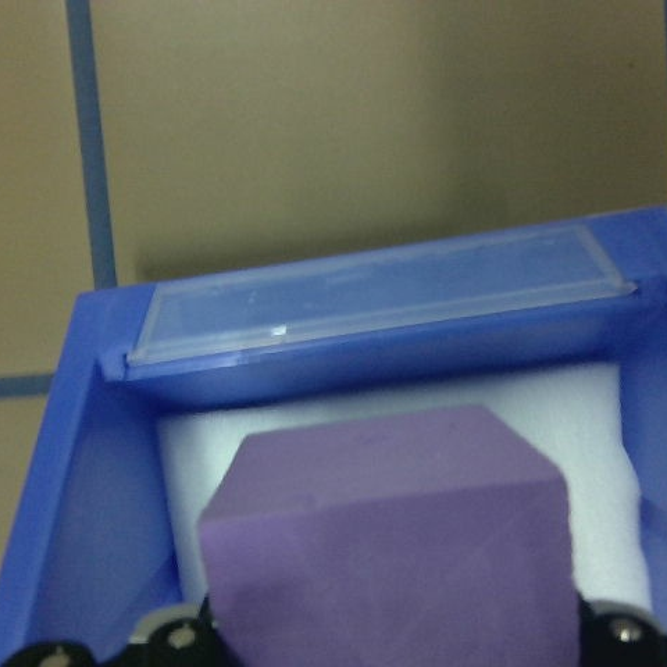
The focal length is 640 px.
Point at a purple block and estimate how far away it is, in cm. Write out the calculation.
Position in the image: (402, 541)
Opposite edges: (200, 537), (569, 537)
Size in the image = 569 − 200 = 369 px
Actual size ≈ 6.1 cm
Distance = focal length × actual size ÷ size in the image = 640 × 6.1 ÷ 369 = 10.6 cm
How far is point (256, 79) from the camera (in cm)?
28.4
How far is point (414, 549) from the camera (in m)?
0.106
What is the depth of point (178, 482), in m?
0.257
